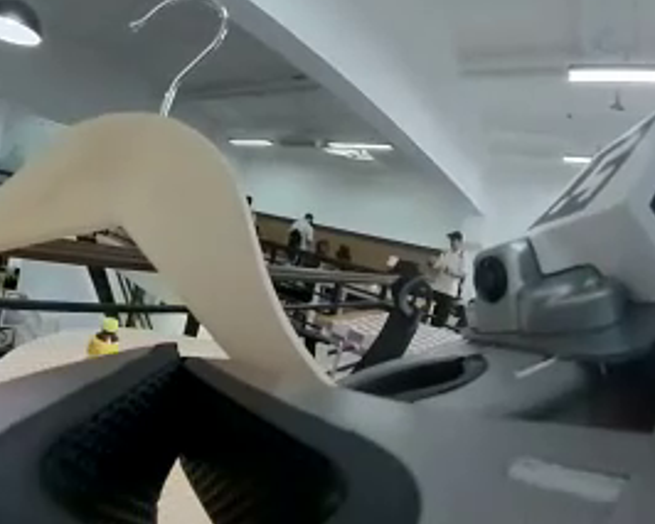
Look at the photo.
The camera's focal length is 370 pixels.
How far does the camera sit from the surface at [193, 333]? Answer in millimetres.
1671 mm.
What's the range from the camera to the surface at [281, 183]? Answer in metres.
8.088 m.
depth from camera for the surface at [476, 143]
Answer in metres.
6.078 m.
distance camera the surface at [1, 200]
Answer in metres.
0.114 m.
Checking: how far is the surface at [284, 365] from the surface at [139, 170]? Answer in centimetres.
8.9 cm.
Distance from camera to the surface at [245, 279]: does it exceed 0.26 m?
No.
